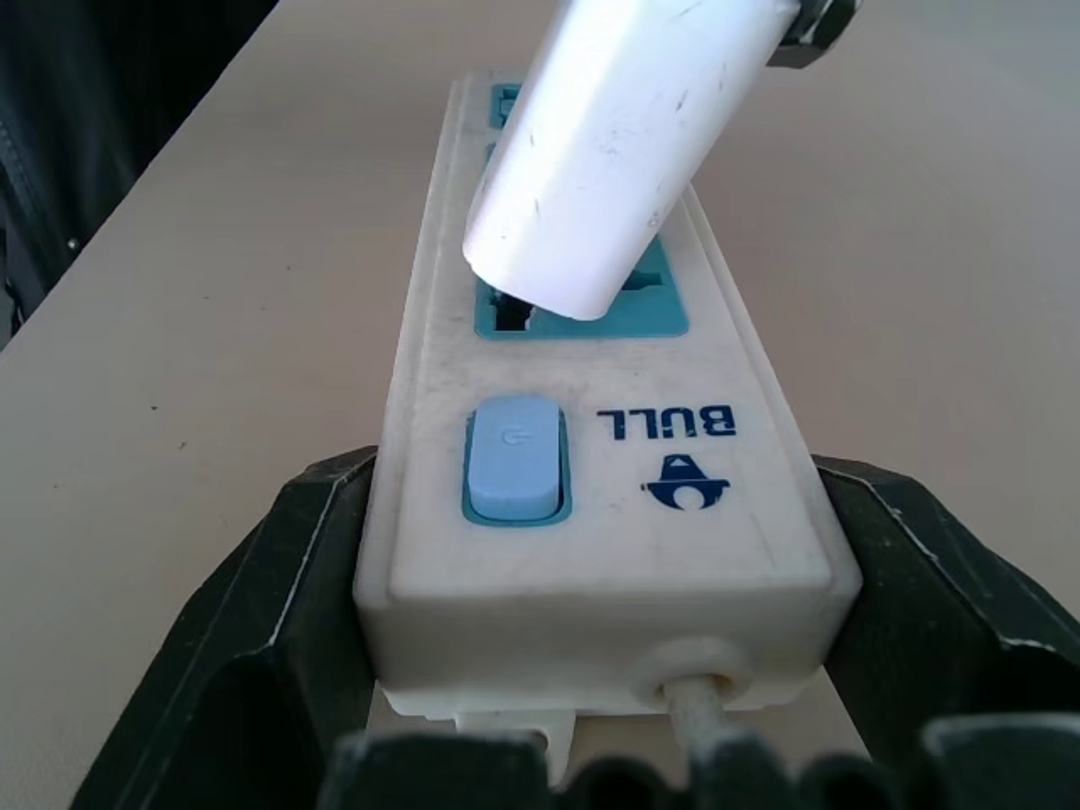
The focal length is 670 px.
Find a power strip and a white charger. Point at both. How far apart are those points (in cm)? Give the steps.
Power strip: at (593, 522), depth ~ 7.6 cm
White charger: at (611, 154), depth ~ 7.8 cm
Offset in the image plane ~ 4.3 cm
Depth offset = 7.8 - 7.6 = 0.2 cm
Straight-line distance = sqrt(offset in the image plane**2 + depth offset**2) = sqrt(4.3**2 + 0.2**2) = 4.3 cm
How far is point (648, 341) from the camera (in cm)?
9.7
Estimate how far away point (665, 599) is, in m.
0.071
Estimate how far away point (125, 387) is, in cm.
14.4
